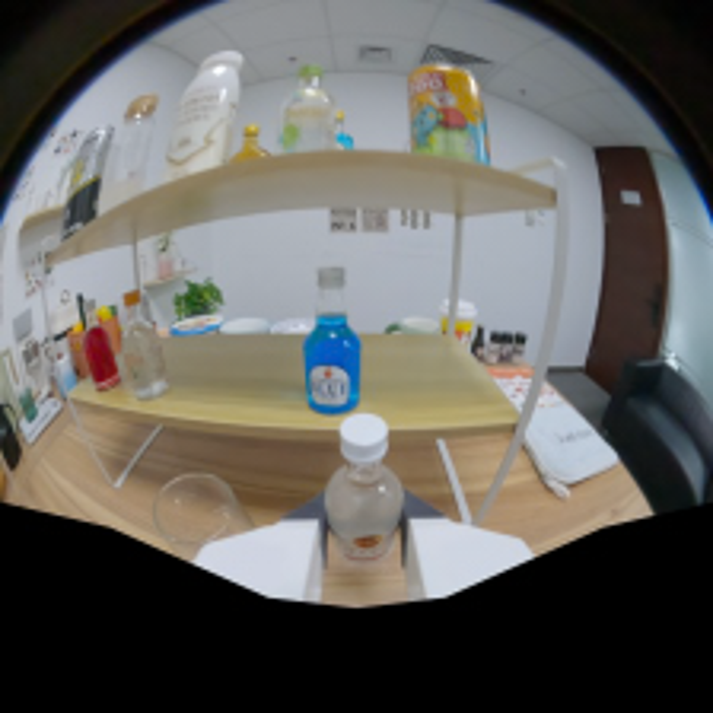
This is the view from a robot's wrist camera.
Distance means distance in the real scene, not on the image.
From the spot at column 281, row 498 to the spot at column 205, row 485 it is 15.8 cm.
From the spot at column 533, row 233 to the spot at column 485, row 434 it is 229.9 cm.
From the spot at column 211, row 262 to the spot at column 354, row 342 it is 214.1 cm.
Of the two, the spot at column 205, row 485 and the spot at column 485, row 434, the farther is the spot at column 485, row 434.
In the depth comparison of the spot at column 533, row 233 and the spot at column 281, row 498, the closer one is the spot at column 281, row 498.
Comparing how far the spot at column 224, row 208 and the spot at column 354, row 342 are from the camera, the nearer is the spot at column 354, row 342.
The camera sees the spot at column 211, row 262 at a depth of 185.3 cm.
